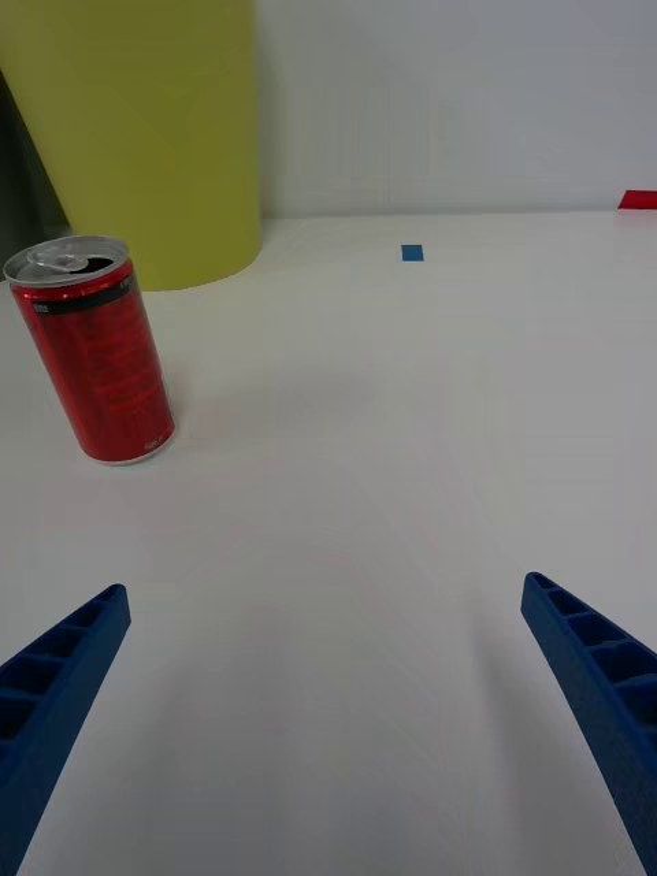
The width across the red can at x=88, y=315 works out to 2.0 in.
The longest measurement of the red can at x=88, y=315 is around 4.3 in.
